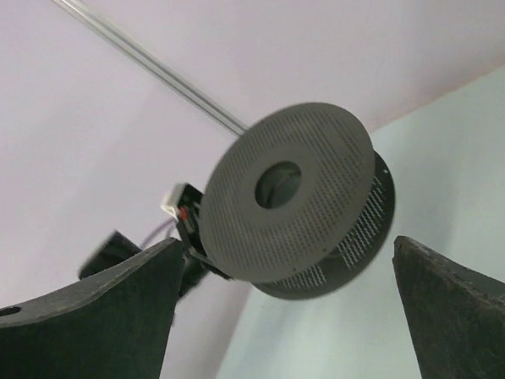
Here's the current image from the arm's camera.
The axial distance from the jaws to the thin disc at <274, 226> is 113mm.
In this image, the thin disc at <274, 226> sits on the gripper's left.
